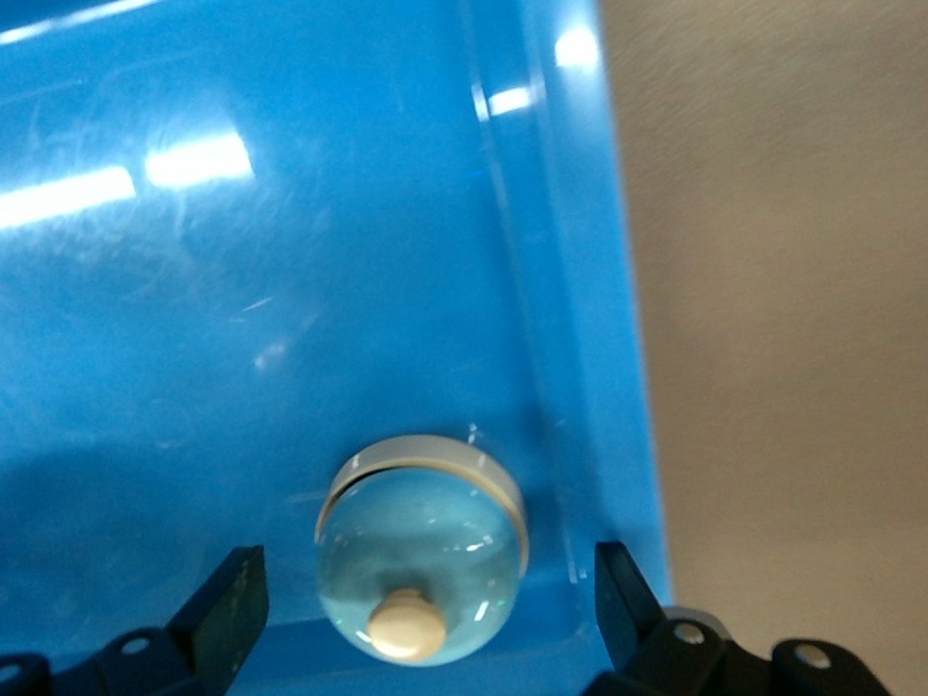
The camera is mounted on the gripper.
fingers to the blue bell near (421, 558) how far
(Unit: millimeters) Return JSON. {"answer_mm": 21}
